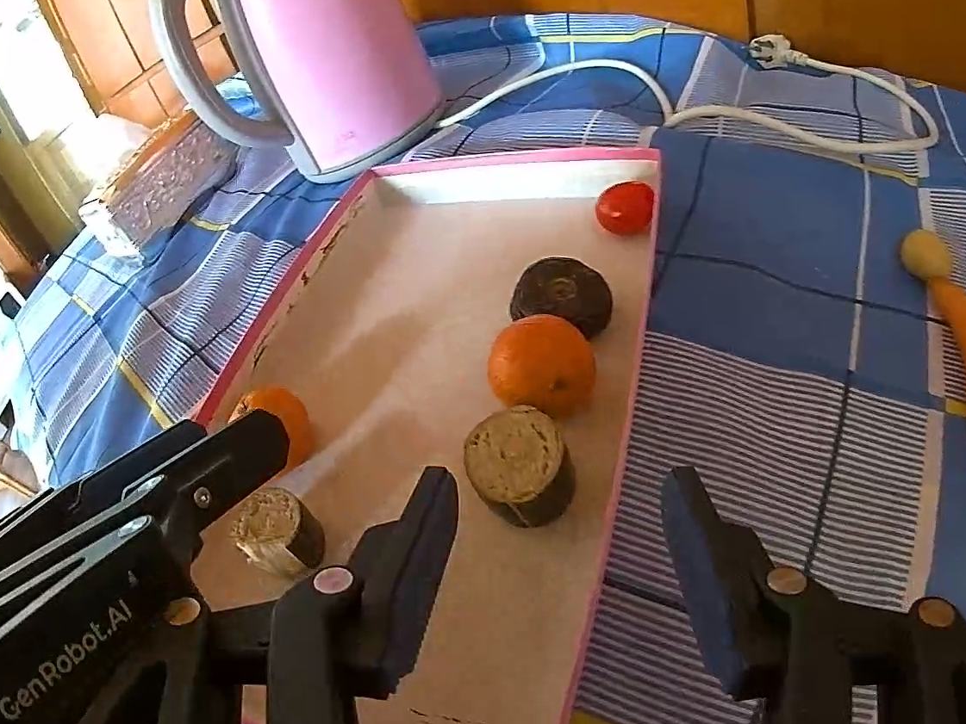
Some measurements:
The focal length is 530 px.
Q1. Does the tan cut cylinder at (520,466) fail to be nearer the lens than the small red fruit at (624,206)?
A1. no

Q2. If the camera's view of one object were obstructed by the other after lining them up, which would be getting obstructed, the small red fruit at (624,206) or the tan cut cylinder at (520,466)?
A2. the small red fruit

